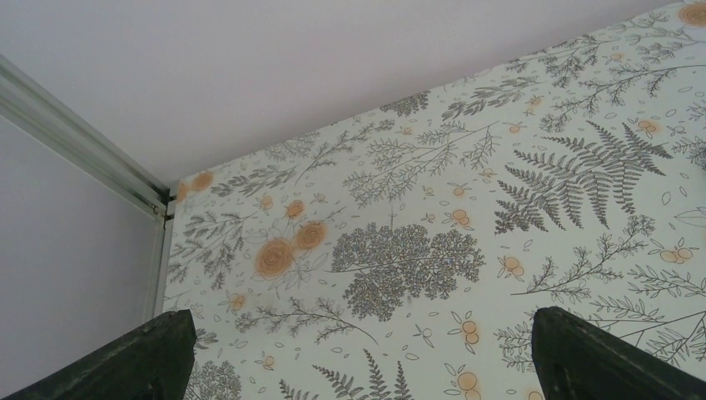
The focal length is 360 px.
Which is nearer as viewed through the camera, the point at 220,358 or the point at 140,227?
the point at 220,358

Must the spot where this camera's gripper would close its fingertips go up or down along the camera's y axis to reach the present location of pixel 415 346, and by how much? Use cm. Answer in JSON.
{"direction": "down", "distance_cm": 7.6}

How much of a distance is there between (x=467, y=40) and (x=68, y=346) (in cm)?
48.8

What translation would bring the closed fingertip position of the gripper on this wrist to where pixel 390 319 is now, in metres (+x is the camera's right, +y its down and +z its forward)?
(0.026, 0.061, 0.190)

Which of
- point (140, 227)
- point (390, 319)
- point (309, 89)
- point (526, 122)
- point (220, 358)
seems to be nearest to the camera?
point (390, 319)

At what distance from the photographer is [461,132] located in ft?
1.193

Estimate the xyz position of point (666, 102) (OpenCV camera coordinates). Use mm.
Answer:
(279, -86, 318)

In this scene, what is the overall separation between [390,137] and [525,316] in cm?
21.6

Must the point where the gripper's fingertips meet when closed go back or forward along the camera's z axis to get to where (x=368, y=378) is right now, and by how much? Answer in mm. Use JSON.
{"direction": "forward", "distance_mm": 171}

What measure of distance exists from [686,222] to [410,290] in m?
0.209

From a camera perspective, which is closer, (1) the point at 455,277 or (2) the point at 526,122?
(1) the point at 455,277

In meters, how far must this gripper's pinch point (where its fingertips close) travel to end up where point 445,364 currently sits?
0.193

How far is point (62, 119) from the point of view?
1.175 feet

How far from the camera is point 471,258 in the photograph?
29.3cm

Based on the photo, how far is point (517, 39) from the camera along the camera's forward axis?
0.396 meters

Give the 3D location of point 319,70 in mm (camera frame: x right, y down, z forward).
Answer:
(-38, -138, 388)

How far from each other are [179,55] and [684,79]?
0.472 meters

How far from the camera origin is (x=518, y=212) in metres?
0.302

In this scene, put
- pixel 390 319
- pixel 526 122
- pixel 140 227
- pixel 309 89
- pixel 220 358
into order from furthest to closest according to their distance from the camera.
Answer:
pixel 140 227, pixel 309 89, pixel 526 122, pixel 220 358, pixel 390 319

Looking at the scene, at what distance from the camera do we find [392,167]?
365 millimetres

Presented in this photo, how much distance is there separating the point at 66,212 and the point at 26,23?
170mm

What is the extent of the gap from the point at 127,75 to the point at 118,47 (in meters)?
0.029

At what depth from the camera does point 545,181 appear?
0.310 m

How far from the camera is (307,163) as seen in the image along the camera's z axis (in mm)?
401

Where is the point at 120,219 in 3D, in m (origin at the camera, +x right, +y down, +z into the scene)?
(-0.272, 0.024, 0.416)

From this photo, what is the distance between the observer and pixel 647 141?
0.304 metres
